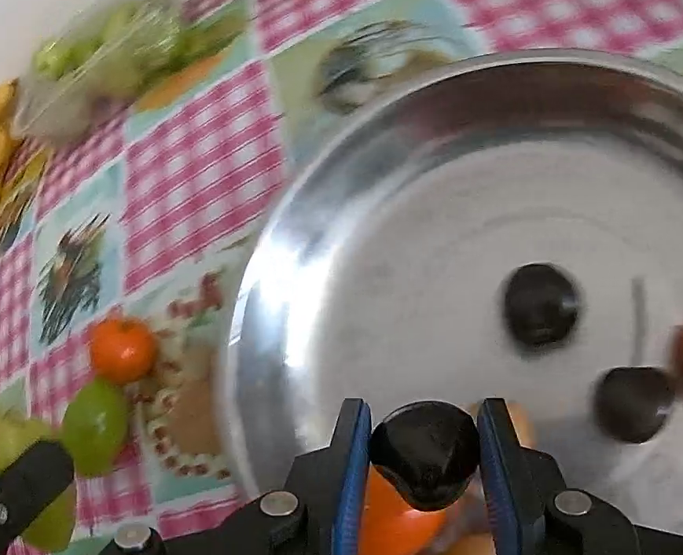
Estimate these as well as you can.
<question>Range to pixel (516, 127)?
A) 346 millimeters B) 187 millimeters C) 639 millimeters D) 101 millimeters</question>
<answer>B) 187 millimeters</answer>
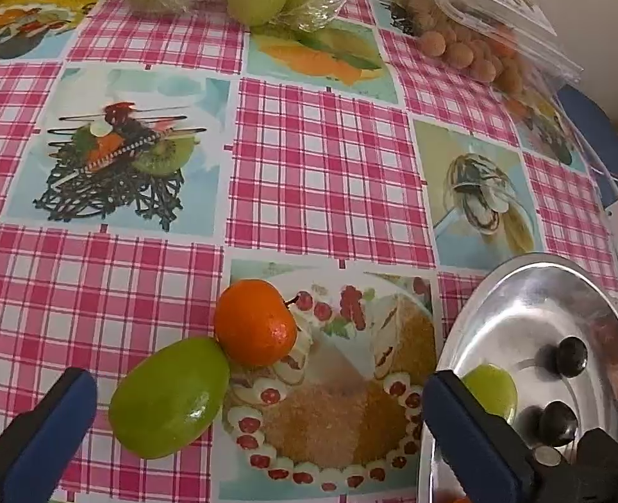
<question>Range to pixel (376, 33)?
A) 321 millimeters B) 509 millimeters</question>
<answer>A) 321 millimeters</answer>
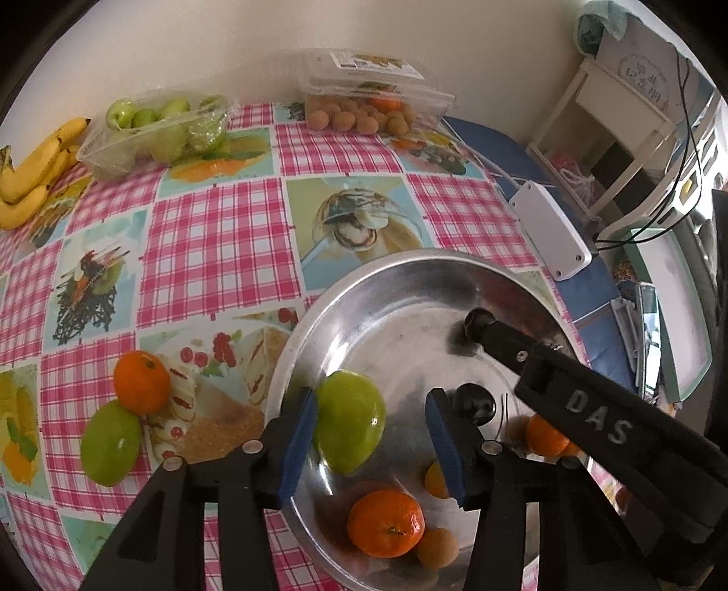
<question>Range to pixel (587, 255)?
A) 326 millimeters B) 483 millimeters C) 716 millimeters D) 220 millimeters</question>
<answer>D) 220 millimeters</answer>
